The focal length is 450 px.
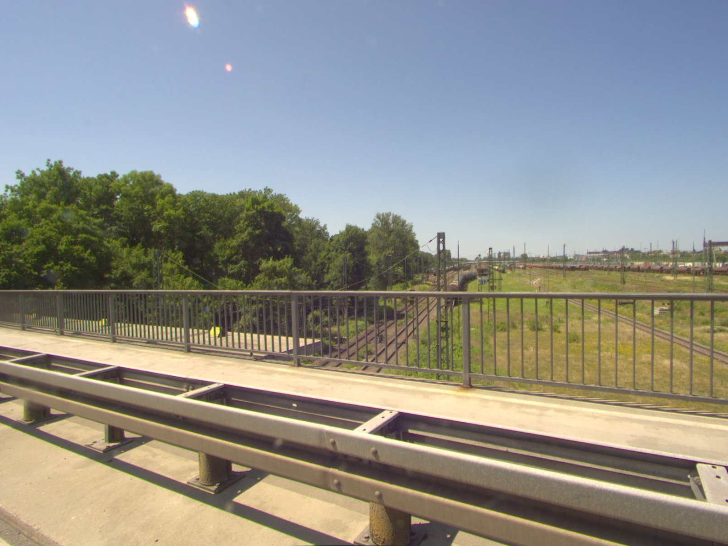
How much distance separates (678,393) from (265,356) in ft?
116

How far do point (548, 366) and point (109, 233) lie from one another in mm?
56318

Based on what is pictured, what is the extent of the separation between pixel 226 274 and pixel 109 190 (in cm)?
2226

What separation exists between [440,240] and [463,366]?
56.5 ft

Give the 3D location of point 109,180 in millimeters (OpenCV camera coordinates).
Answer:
(-35626, -12401, 61198)

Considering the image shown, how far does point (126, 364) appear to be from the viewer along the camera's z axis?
6.55 metres

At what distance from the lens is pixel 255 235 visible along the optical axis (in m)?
66.0

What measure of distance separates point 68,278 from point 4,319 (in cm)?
3218

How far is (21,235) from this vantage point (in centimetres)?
4065

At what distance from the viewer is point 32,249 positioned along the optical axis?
38343 millimetres

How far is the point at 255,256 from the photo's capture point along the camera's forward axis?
2633 inches

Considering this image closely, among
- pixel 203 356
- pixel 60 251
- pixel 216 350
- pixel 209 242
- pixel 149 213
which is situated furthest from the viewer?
pixel 209 242

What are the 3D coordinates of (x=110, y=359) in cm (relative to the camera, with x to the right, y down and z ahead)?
(-402, 132, 689)

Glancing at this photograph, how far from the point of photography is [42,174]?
58801 mm

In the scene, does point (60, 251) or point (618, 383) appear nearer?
point (618, 383)

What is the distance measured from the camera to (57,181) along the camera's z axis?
58.2 meters

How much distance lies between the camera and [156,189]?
62.4 m

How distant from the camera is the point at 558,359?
4412cm

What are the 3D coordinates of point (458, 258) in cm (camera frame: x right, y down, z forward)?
(1111, -160, 5337)

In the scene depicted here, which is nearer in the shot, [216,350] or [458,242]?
[216,350]

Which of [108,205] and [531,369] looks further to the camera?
[108,205]

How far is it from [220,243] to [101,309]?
205ft

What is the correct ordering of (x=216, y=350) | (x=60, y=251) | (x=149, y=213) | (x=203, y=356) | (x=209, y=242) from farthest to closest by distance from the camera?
(x=209, y=242)
(x=149, y=213)
(x=60, y=251)
(x=216, y=350)
(x=203, y=356)
